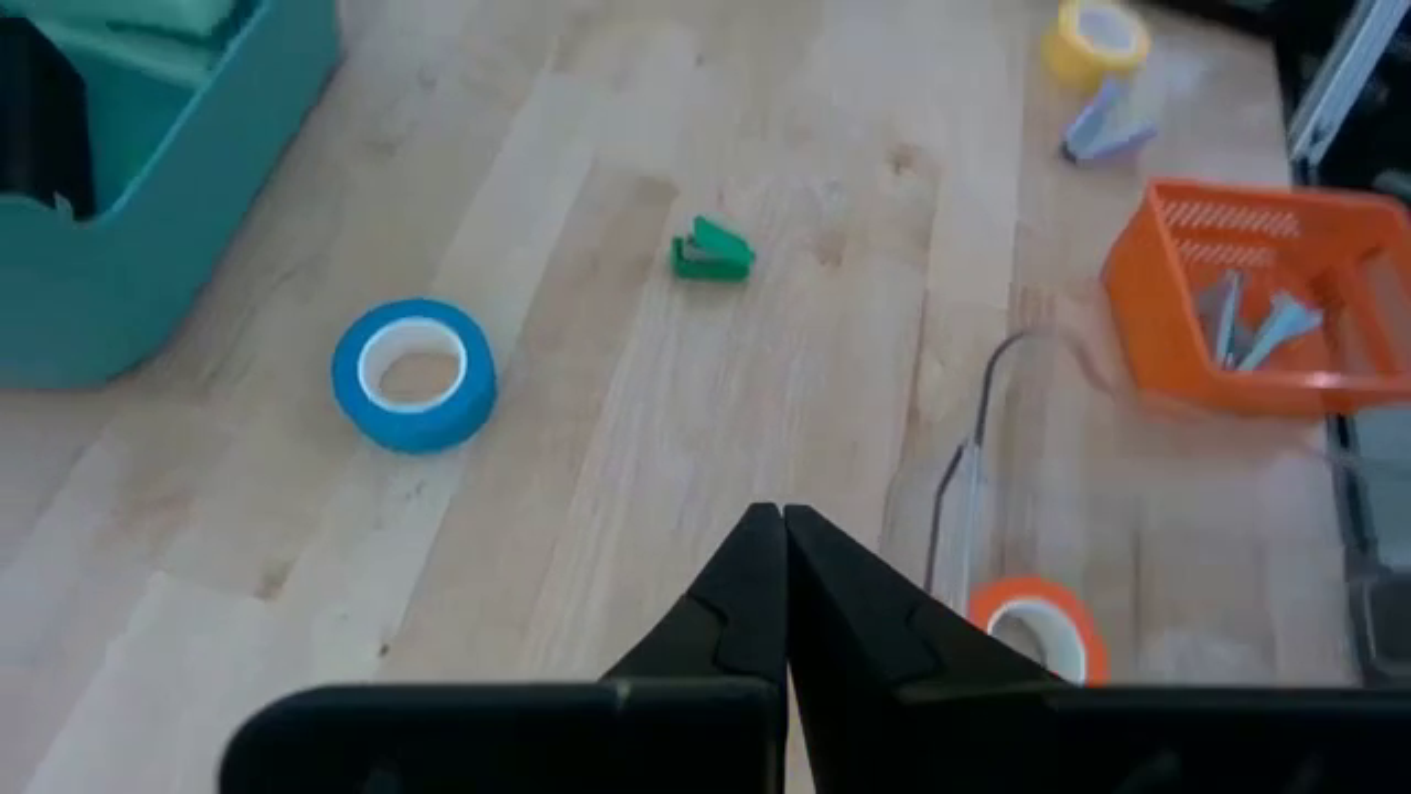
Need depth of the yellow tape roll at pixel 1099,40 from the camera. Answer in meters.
0.449
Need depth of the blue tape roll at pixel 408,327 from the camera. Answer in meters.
0.301
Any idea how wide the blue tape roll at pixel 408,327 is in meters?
0.062
